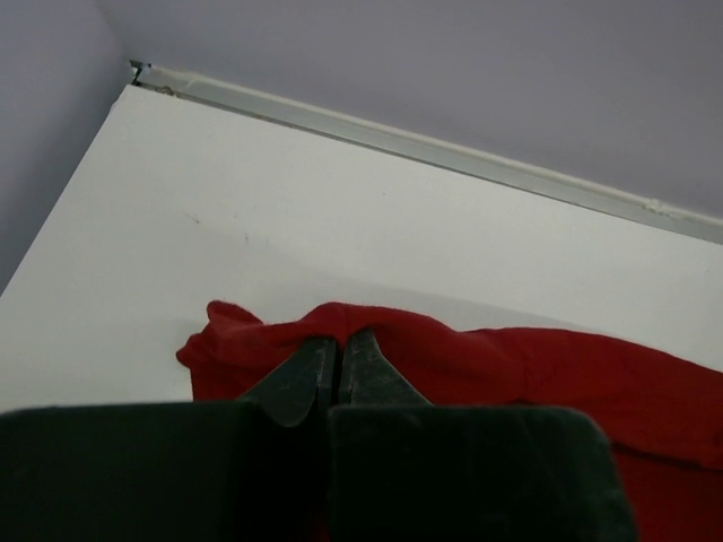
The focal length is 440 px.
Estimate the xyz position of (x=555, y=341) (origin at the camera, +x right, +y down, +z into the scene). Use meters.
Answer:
(0.150, 0.050, 0.346)

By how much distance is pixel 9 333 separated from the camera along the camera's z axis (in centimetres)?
36.9

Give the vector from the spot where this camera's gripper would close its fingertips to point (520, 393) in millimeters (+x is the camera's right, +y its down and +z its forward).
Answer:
(122, 71, 180)

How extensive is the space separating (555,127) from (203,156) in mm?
354

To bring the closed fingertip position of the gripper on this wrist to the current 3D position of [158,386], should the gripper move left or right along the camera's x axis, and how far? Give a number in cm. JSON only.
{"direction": "left", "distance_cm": 16.5}

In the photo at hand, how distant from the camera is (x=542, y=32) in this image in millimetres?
349

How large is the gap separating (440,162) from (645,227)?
0.761ft

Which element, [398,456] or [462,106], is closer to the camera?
[398,456]

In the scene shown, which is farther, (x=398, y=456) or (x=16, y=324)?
(x=16, y=324)

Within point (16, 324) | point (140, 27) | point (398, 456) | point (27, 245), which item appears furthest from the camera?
point (140, 27)

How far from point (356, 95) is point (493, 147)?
15.8cm

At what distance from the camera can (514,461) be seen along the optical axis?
0.103 feet

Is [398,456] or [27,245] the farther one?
[27,245]

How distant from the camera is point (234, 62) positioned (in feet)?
1.52

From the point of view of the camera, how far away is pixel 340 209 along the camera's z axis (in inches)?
17.41

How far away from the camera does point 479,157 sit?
0.49 metres

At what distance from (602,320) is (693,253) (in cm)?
14.2

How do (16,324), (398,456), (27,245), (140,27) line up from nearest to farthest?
(398,456)
(16,324)
(27,245)
(140,27)

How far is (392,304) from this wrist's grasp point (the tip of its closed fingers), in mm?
263

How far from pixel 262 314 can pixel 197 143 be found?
0.652 feet

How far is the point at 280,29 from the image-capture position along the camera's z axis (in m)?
0.41

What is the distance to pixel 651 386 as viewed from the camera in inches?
14.45

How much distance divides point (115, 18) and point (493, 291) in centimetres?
47.2

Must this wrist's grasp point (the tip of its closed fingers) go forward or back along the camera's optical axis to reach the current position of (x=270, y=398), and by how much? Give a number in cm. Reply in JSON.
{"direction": "back", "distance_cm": 6.8}

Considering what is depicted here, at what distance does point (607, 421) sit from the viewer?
1.181 feet

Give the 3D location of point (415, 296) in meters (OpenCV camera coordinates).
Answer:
(0.047, 0.018, 0.416)

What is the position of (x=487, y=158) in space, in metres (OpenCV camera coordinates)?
(0.136, -0.131, 0.487)
